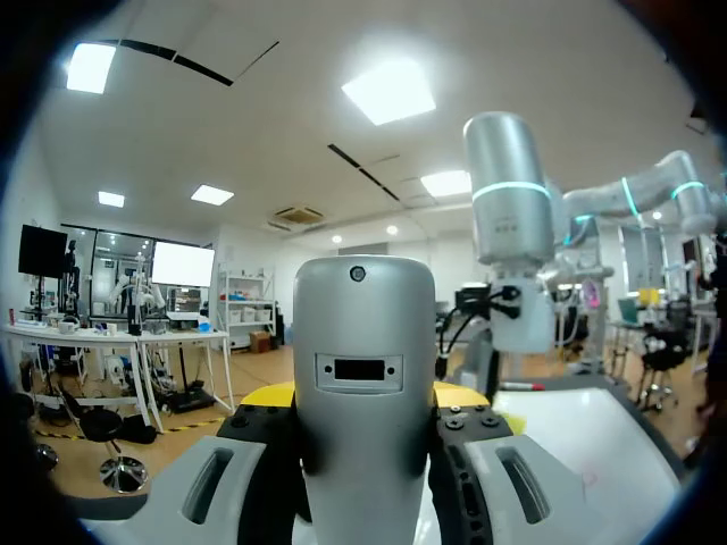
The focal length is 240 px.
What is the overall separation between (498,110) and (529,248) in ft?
7.574

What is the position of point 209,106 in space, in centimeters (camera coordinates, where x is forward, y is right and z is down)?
(134.2, -141.6, -155.6)

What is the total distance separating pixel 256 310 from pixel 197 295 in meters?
2.891

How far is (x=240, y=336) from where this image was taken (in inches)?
165.77

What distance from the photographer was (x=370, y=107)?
5.296 ft

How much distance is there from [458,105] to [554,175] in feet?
6.445

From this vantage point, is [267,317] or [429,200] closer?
[429,200]

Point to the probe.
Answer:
[364, 375]

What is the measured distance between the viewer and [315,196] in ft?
11.688

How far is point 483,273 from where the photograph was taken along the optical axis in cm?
466.3

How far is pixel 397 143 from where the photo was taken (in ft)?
7.541

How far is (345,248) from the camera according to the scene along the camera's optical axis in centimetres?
597.2

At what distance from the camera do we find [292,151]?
2328 millimetres

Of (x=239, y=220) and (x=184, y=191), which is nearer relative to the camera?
(x=184, y=191)

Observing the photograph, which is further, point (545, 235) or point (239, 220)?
point (239, 220)

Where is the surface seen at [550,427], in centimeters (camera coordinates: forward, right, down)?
(29.8, 34.8, 28.2)

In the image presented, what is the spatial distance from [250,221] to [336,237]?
200.3 cm

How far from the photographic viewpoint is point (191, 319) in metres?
1.599
